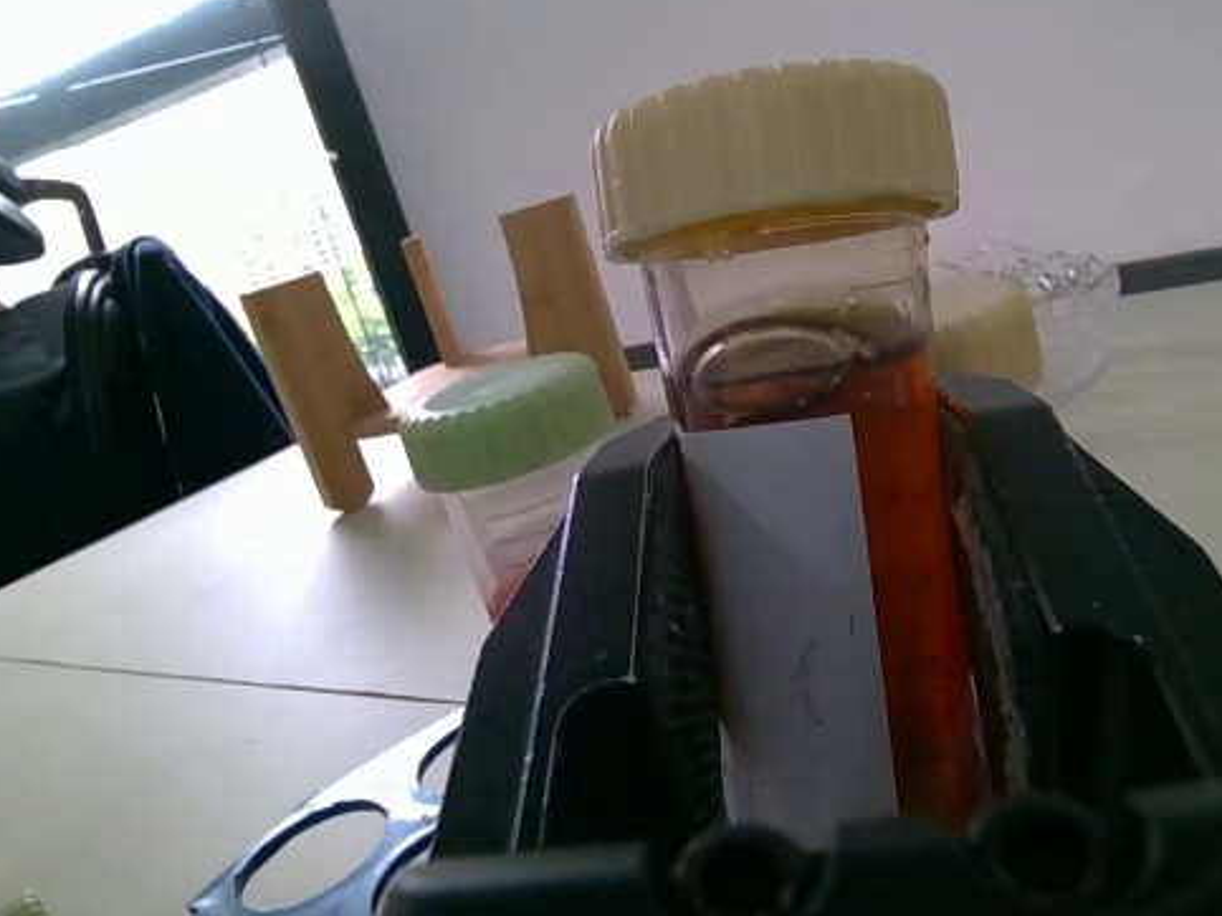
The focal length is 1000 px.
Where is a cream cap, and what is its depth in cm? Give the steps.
Pixel: (818, 135)
Edge pixels: (596, 177), (949, 127)
Size in the image = sqrt((949 - 596)^2 + (177 - 127)^2) = 357 px
Physical size: about 3.0 cm
Distance = focal length * physical size / size in the image = 1000 * 3.0 / 357 = 8.4 cm
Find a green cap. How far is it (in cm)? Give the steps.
Pixel: (502, 423)
Edge pixels: (409, 452), (603, 387)
Size in the image = sqrt((603 - 409)^2 + (452 - 387)^2) = 205 px
Physical size: about 3.3 cm
Distance = focal length * physical size / size in the image = 1000 * 3.3 / 205 = 16.1 cm
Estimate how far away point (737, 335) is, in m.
0.085
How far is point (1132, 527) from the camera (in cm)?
7.1
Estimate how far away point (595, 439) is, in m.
0.155
